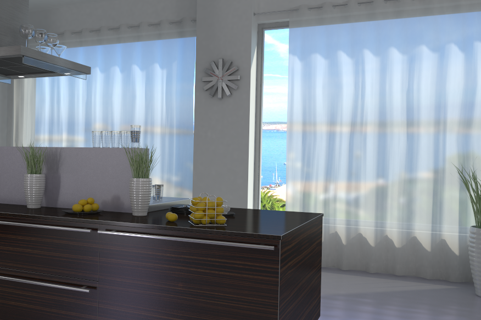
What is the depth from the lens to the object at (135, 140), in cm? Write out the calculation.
Edges: (135, 130), (135, 147)
Real size parallel to the image plane ≈ 11.8 cm
Size in the image = 147 − 130 = 17 px
Focal length ≈ 490 px
Distance from the camera = focal length × real size / size in the image = 490 × 11.8 / 17 = 340.1 cm
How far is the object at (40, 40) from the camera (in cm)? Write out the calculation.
Edges: (44, 29), (38, 50)
Real size parallel to the image plane ≈ 18.9 cm
Size in the image = √((44 − 38)² + (50 − 29)²) = 22 px
Distance from the camera = focal length × real size / size in the image = 490 × 18.9 / 22 = 421.0 cm
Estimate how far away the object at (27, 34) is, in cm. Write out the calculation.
Edges: (27, 24), (27, 47)
Real size parallel to the image plane ≈ 18.9 cm
Size in the image = 47 − 24 = 23 px
Distance from the camera = focal length × real size / size in the image = 490 × 18.9 / 23 = 402.7 cm
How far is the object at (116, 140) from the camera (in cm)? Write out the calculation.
Edges: (115, 130), (115, 147)
Real size parallel to the image plane ≈ 12.0 cm
Size in the image = 147 − 130 = 17 px
Distance from the camera = focal length × real size / size in the image = 490 × 12.0 / 17 = 345.9 cm
